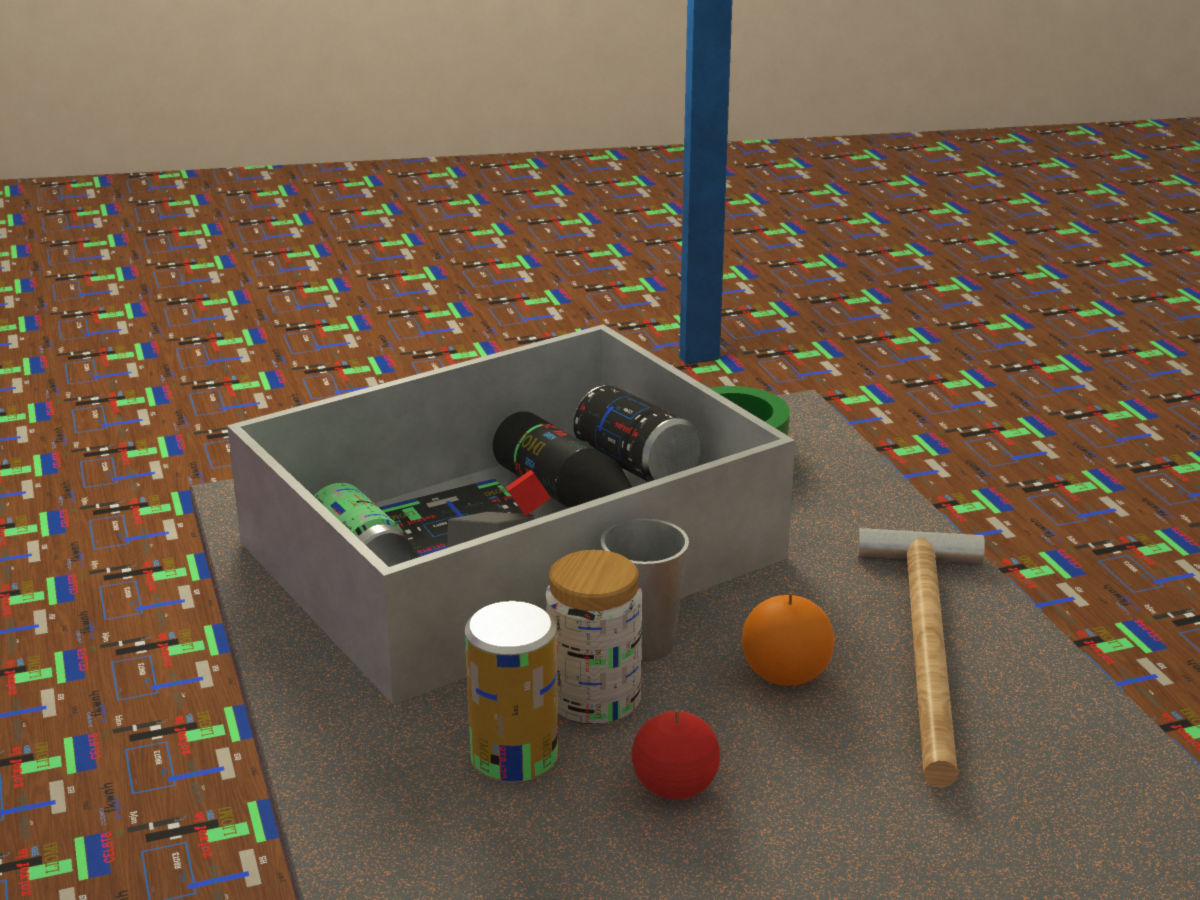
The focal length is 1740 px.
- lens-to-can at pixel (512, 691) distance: 1.25 m
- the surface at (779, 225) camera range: 4.28 m
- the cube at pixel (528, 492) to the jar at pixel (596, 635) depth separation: 0.22 m
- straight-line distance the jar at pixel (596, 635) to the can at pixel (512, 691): 0.09 m
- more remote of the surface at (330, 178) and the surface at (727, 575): the surface at (330, 178)
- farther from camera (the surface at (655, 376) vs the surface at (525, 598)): the surface at (655, 376)
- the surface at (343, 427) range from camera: 1.60 m
